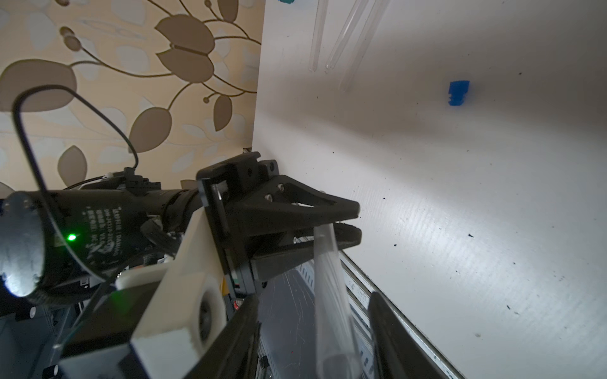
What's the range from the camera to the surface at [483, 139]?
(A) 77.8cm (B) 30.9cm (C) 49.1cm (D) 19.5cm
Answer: (D) 19.5cm
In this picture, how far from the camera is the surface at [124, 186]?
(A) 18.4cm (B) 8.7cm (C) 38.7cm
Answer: (A) 18.4cm
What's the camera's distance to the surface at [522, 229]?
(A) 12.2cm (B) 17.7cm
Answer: (B) 17.7cm
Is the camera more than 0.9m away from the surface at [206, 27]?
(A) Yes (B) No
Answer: (B) No
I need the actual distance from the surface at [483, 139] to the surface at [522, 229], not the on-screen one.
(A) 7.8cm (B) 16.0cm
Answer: (A) 7.8cm
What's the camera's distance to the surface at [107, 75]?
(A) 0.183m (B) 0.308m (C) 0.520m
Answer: (C) 0.520m
